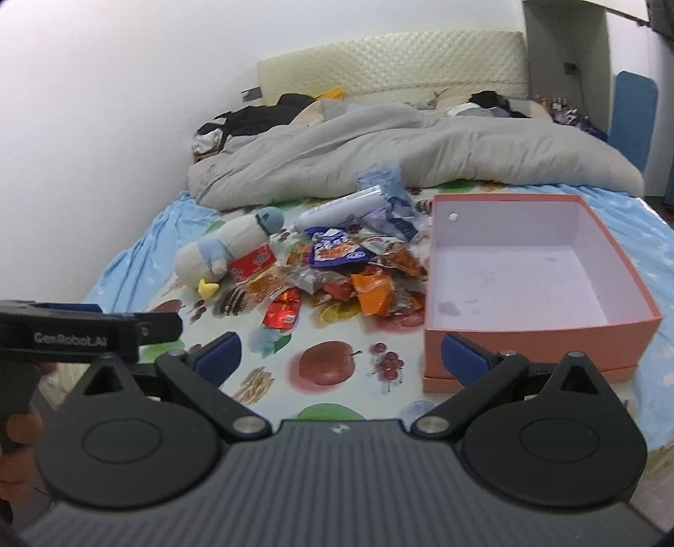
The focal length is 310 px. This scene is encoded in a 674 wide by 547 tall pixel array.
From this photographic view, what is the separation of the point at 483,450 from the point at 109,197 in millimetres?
1732

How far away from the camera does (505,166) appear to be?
0.744 m

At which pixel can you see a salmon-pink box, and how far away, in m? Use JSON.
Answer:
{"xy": [539, 341], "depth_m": 0.263}

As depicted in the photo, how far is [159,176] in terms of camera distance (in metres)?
1.572

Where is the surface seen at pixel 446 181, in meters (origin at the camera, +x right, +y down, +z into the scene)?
(0.295, -0.220, 0.828)

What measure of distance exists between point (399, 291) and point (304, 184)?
1.566 feet

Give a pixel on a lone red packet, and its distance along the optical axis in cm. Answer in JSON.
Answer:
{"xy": [283, 311], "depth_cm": 54.3}

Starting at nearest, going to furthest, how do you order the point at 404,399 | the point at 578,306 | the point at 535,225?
1. the point at 404,399
2. the point at 578,306
3. the point at 535,225

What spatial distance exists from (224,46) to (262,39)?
0.307 m

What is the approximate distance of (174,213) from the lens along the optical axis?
105.1 centimetres

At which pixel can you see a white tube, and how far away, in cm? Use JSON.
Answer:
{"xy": [341, 208], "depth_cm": 70.9}

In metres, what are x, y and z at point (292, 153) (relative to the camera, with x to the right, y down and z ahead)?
(-0.150, -0.321, 0.898)

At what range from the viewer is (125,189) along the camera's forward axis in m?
1.348

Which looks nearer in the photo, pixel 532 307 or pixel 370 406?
pixel 370 406

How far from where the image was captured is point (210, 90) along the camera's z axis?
197.0cm

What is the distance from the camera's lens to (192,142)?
6.074 feet

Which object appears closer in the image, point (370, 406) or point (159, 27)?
point (370, 406)

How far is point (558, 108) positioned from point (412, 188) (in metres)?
1.627

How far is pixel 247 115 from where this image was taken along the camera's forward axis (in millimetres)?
1569

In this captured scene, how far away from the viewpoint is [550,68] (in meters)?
1.413
